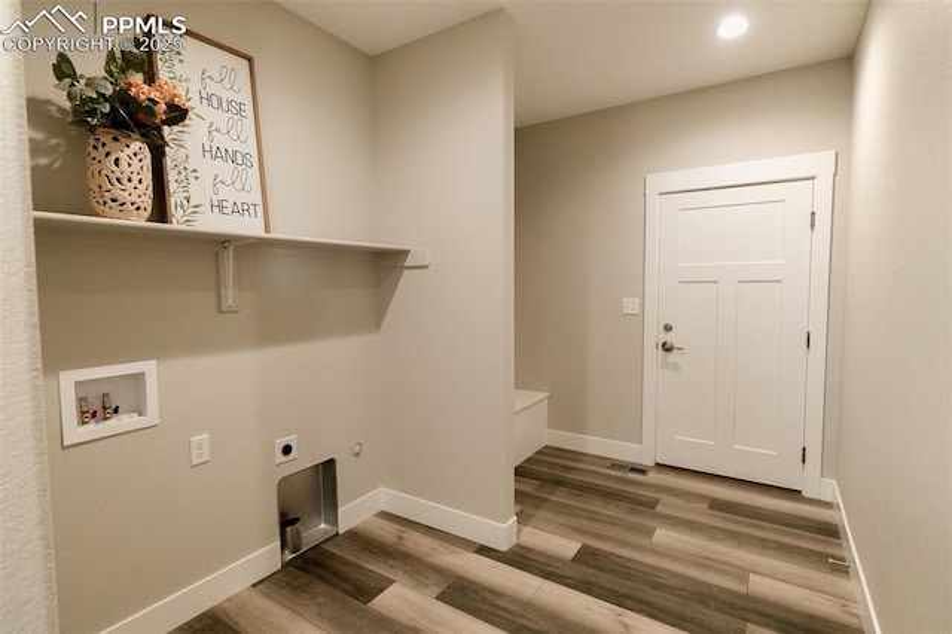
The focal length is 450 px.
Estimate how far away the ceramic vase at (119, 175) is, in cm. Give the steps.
Opposite edges: (119, 131), (119, 219)
Real size ≈ 28.1 cm
Size in the image = 219 - 131 = 88 px
Distance from the camera = focal length · real size / size in the image = 450 · 28.1 / 88 = 143.7 cm
